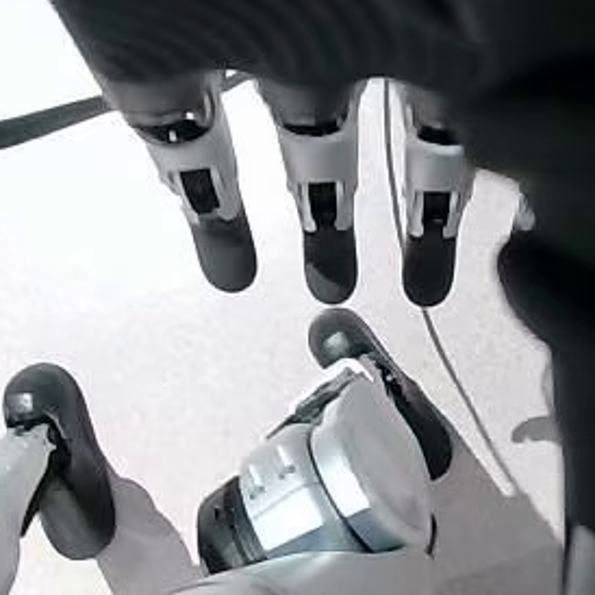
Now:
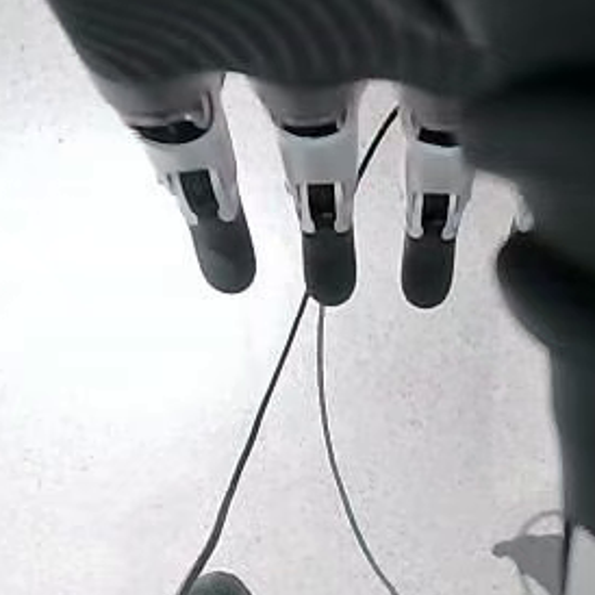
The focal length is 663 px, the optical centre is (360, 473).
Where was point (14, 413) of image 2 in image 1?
[103, 152]
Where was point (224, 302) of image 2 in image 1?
out of view
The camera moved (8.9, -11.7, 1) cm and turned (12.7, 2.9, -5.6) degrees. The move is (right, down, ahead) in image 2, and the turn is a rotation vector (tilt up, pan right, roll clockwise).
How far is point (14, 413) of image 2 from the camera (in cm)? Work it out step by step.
Same point in image 1: (103, 152)
Lens distortion: too large to triangulate
Depth by eye: about 65.1 cm
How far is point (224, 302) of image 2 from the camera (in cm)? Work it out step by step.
Same point in image 1: out of view, so can't triangulate
Depth by eye: about 65.6 cm
